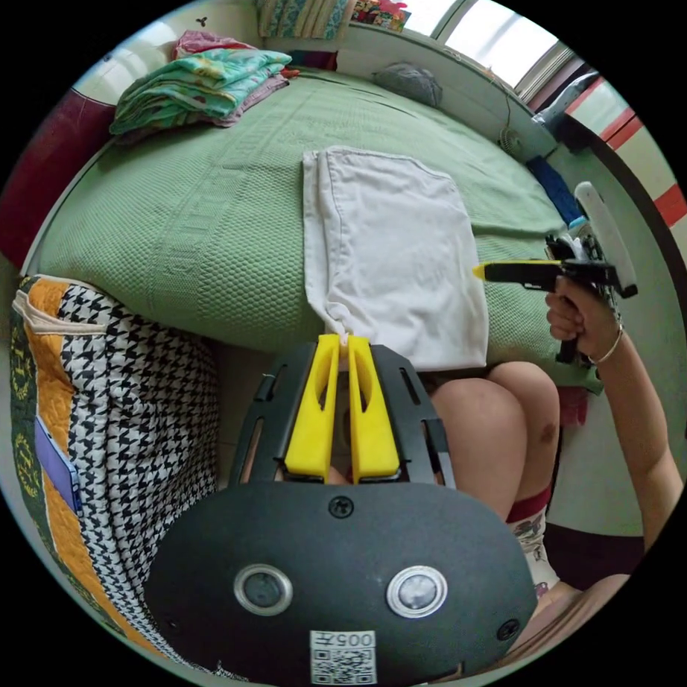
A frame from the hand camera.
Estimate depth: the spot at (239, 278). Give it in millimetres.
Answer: roughly 216 mm
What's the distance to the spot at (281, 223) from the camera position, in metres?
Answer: roughly 0.243 m
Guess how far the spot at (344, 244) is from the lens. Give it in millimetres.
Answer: roughly 254 mm
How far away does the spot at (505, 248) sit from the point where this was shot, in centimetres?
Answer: roughly 35.0 cm
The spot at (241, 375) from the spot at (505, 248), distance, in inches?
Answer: roughly 30.6 in
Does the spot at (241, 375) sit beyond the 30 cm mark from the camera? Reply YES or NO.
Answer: YES
